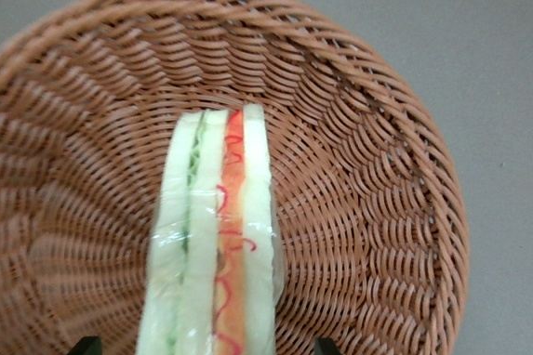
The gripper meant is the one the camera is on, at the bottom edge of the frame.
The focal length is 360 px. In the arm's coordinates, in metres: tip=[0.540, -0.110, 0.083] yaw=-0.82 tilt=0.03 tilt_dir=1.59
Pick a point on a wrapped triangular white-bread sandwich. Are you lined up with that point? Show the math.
Wrapped triangular white-bread sandwich: pixel (209, 269)
Spot straight below the gripper: (211, 343)
Error right in the image: about 0.003 m
Error up in the image: about 0.040 m
Image right, in the arm's axes = (cos(yaw), sin(yaw)) = (cos(-0.82), sin(-0.82)) = (0.682, -0.731)
Image up, in the arm's axes = (-sin(yaw), cos(yaw)) = (0.731, 0.682)
Move = error right * image right + error up * image up = 0.003 * (0.682, -0.731) + 0.040 * (0.731, 0.682) = (0.031, 0.025) m
Target = tip + move = (0.540, -0.110) + (0.031, 0.025) = (0.571, -0.085) m
Distance to move = sqrt(0.031^2 + 0.025^2) = 0.040 m
Lined up (within 0.02 m)? 0.040 >= 0.02, so no
